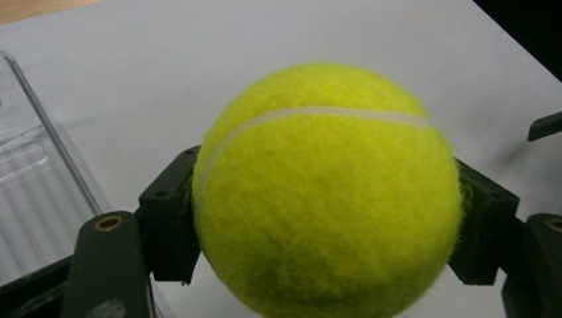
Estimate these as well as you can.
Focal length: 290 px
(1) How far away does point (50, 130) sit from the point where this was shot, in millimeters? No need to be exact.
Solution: Roughly 223 mm
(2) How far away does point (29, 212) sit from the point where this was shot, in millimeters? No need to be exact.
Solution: Roughly 201 mm
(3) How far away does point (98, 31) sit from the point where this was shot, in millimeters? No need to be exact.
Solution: Roughly 269 mm
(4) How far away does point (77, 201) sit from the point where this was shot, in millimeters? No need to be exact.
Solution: Roughly 211 mm
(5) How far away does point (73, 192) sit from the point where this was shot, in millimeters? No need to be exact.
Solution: Roughly 212 mm
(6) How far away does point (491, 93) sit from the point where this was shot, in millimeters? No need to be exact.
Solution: Roughly 374 mm
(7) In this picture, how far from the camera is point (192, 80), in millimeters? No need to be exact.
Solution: Roughly 273 mm
